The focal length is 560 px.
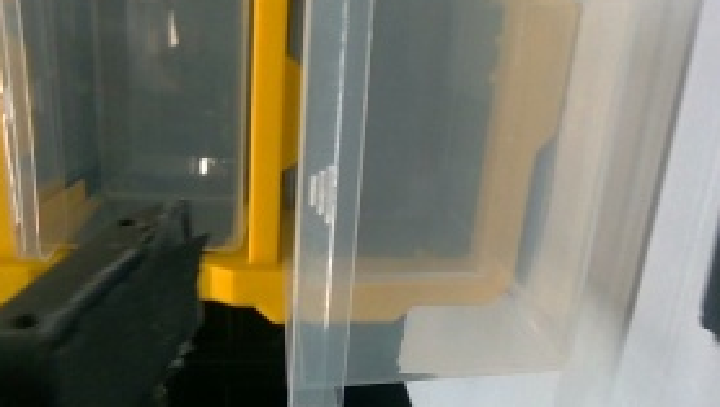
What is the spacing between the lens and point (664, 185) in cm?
16.0

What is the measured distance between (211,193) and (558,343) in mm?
141

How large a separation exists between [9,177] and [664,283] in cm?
22.0

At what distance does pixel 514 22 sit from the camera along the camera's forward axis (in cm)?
13.7

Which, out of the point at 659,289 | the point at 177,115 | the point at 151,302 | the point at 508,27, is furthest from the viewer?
the point at 177,115

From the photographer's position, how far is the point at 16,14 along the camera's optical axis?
0.192 meters

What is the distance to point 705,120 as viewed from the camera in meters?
0.143

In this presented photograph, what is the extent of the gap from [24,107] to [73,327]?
0.164 meters

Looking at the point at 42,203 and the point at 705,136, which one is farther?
the point at 42,203

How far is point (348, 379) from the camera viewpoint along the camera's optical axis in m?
0.151

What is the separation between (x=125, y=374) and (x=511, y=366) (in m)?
0.116

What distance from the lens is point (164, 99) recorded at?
0.218m

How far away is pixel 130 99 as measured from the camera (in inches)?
8.60

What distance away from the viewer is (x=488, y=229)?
155 millimetres

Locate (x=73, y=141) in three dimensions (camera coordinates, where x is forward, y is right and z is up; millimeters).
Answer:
(219, -107, 24)

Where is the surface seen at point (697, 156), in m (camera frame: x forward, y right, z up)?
(0.145, 0.092, 0.013)

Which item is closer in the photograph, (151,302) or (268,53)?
(151,302)

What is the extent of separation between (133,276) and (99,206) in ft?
0.548

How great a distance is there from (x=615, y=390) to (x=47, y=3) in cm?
23.6

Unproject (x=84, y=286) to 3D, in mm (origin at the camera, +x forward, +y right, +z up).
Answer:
(72, -34, -10)

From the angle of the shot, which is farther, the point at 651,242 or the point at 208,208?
the point at 208,208

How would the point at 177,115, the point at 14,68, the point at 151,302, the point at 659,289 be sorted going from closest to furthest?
1. the point at 151,302
2. the point at 659,289
3. the point at 14,68
4. the point at 177,115

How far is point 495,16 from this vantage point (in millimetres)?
136
